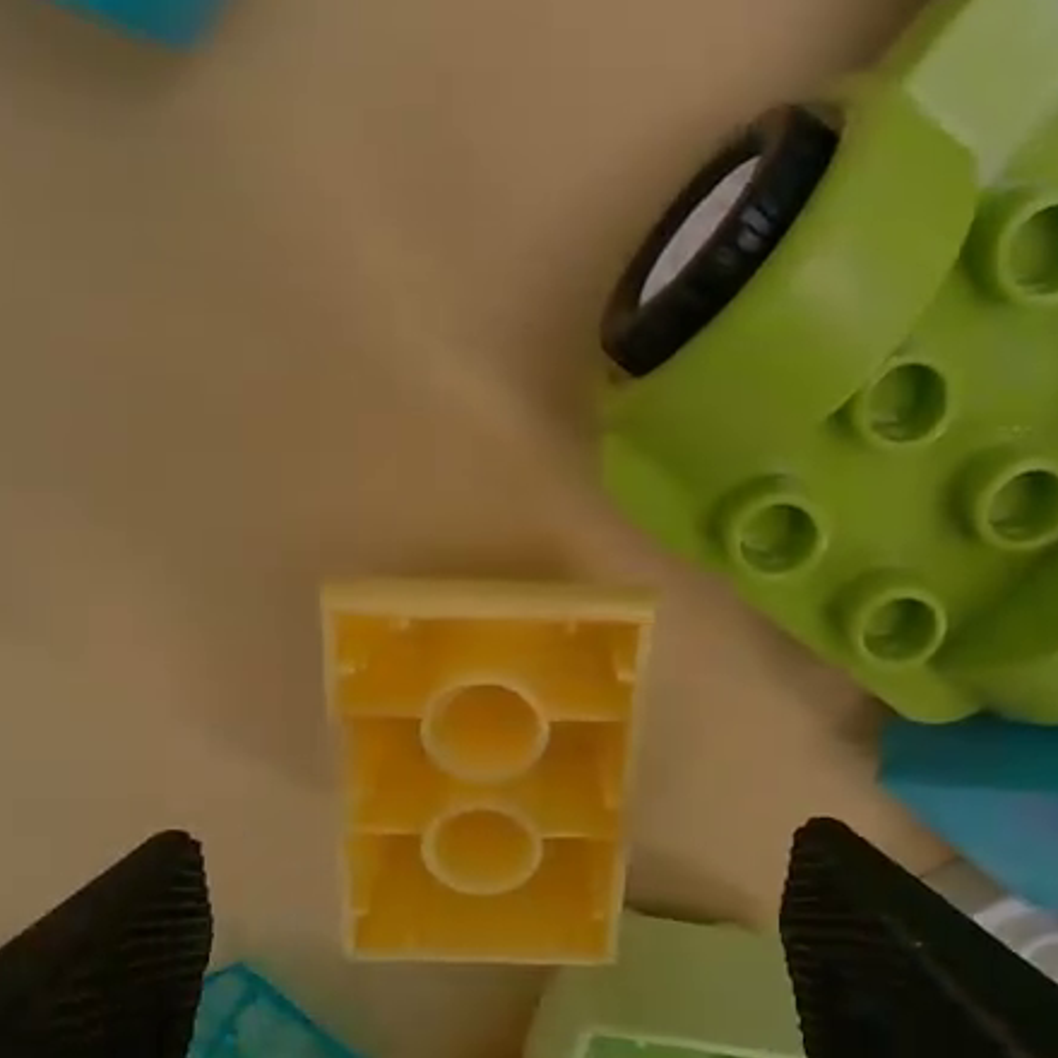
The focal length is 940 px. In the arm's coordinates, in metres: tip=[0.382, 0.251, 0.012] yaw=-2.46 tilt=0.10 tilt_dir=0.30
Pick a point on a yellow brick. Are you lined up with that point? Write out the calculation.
Yellow brick: at (484, 777)
Where the gripper would land: (505, 824)
Error right in the picture: about -0.002 m
Error up in the picture: about 0.005 m
Picture right, in the arm's axes = (cos(yaw), sin(yaw)) = (cos(-2.46), sin(-2.46)) = (-0.777, -0.630)
Picture up, in the arm's axes = (-sin(yaw), cos(yaw)) = (0.630, -0.777)
Move = error right * picture right + error up * picture up = -0.002 * (-0.777, -0.630) + 0.005 * (0.630, -0.777) = (0.005, -0.003) m
Goal = tip + move = (0.382, 0.251) + (0.005, -0.003) = (0.387, 0.248) m
Length of the move = sqrt(0.005^2 + (-0.003)^2) = 0.006 m
Lined up (within 0.02 m)? 0.006 < 0.02, so yes
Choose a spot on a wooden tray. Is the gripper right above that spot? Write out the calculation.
Wooden tray: at (18, 434)
Where the gripper would land: (505, 824)
Error right in the picture: about -0.058 m
Error up in the picture: about 0.037 m
Picture right, in the arm's axes = (cos(yaw), sin(yaw)) = (cos(-2.46), sin(-2.46)) = (-0.777, -0.630)
Picture up, in the arm's axes = (-sin(yaw), cos(yaw)) = (0.630, -0.777)
Move = error right * picture right + error up * picture up = -0.058 * (-0.777, -0.630) + 0.037 * (0.630, -0.777) = (0.068, 0.008) m
Goal = tip + move = (0.382, 0.251) + (0.068, 0.008) = (0.450, 0.259) m
Length of the move = sqrt(0.068^2 + 0.008^2) = 0.068 m
Lined up (within 0.02 m)? 0.068 >= 0.02, so no
